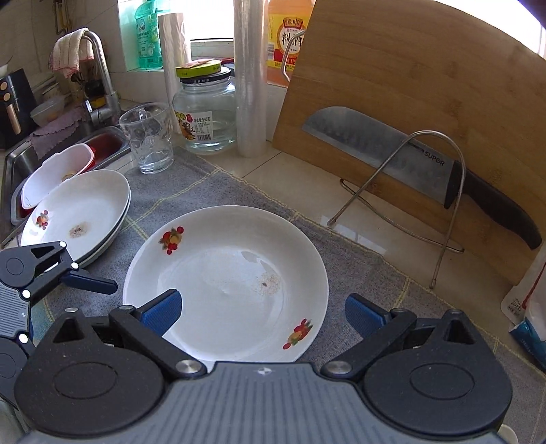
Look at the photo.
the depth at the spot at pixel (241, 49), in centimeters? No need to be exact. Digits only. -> 27
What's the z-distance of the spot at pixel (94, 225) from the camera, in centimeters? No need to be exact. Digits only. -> 28
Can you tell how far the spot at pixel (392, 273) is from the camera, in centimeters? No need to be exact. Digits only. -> 25
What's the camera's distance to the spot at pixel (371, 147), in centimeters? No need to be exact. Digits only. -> 23
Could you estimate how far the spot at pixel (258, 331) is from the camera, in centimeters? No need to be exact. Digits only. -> 21
